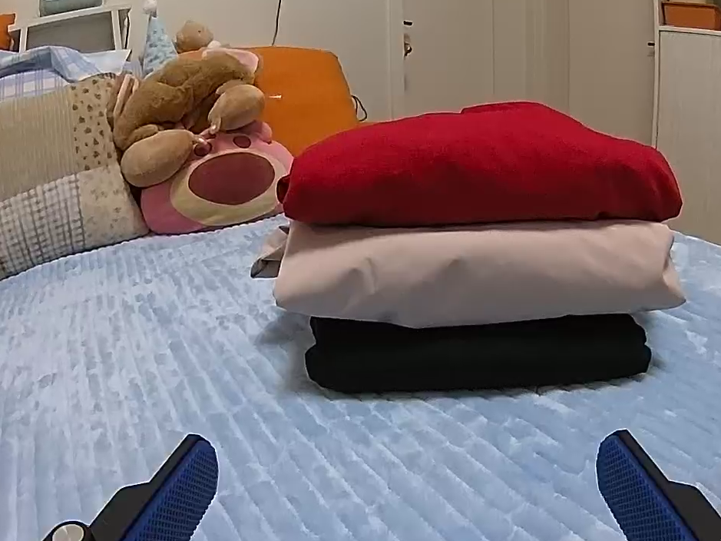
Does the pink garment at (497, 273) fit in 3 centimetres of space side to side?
nope
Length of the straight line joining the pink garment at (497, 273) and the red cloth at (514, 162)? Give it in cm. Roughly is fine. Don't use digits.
eight centimetres
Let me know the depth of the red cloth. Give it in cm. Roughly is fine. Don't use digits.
thirty-one centimetres
